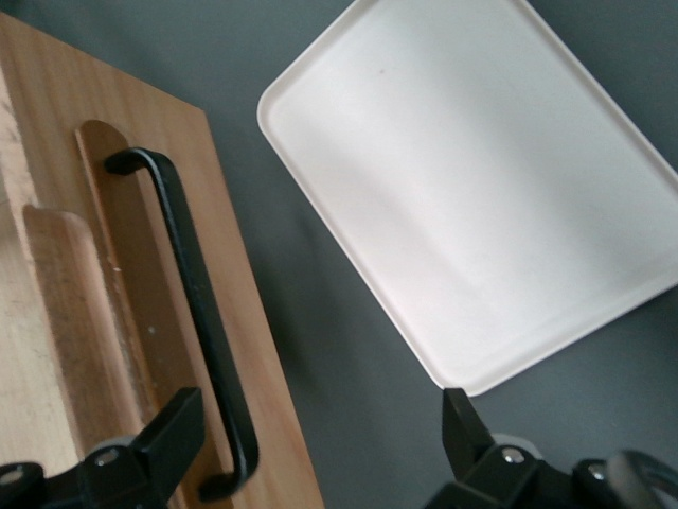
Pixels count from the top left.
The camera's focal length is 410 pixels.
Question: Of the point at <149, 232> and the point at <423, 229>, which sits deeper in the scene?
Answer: the point at <423, 229>

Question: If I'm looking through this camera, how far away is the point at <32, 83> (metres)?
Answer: 0.172 metres

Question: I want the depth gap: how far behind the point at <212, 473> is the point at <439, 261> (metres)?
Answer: 0.211 metres

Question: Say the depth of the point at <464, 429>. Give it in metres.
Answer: 0.108 metres

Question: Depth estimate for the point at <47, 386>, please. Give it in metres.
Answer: 0.292 metres

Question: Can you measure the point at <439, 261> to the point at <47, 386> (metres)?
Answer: 0.339 metres

